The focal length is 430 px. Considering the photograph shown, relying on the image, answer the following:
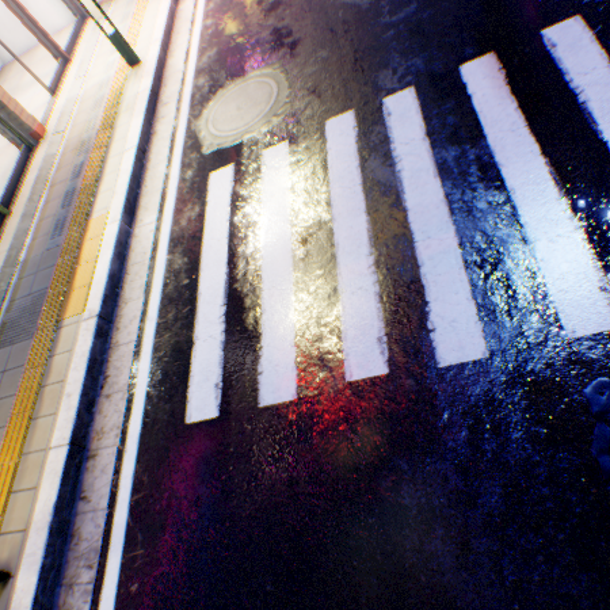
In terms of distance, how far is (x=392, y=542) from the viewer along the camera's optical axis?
254cm

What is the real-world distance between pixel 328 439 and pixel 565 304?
1.87 meters

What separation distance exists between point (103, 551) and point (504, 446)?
3.19 m

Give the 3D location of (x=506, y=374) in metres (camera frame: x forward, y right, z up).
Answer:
(2.78, 1.33, -0.47)

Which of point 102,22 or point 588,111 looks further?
point 102,22

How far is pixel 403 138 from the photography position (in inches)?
172

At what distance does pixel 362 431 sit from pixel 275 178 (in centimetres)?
306

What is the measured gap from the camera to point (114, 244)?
5.24 metres

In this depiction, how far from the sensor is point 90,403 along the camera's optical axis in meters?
4.22

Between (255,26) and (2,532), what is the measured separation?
23.8ft

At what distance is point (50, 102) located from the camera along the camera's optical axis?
338 inches

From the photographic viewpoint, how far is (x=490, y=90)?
4.20 metres

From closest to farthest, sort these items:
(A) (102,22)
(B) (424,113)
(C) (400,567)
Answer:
(C) (400,567), (B) (424,113), (A) (102,22)

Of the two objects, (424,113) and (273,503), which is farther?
(424,113)

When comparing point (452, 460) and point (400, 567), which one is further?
point (452, 460)

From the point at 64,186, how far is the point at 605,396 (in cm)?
704

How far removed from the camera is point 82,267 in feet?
17.3

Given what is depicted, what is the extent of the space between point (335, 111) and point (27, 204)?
15.7ft

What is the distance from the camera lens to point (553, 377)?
265 cm

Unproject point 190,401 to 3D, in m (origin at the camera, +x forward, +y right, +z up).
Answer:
(3.81, -1.01, -0.87)

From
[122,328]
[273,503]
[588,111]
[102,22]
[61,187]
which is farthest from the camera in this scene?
[102,22]

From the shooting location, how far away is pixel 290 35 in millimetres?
6400

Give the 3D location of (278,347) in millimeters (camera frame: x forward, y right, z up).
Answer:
(3705, -220, -380)
